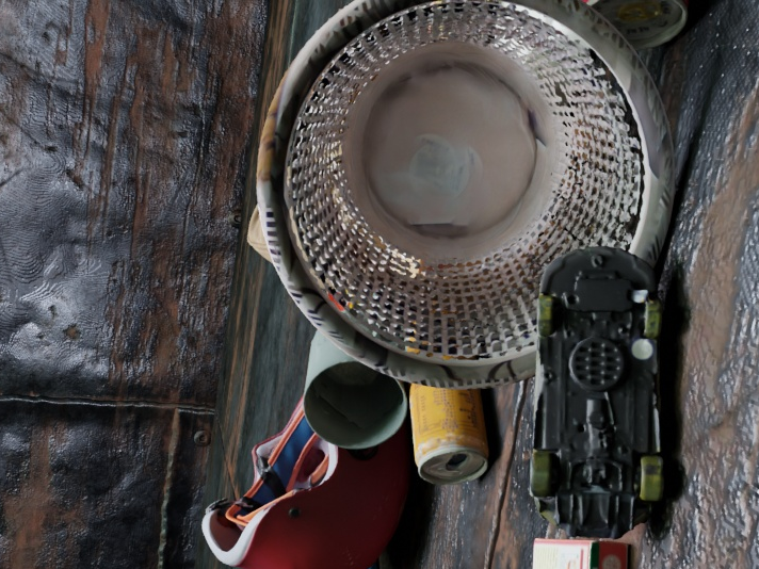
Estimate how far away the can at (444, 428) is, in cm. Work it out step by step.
Opposite edges: (446, 388), (446, 484)
Actual size: about 7.8 cm
Size in pixels = 484 - 388 = 96 px
Focal length: about 980 px
Distance from the camera = focal length * actual size / size in pixels = 980 * 7.8 / 96 = 79.6 cm
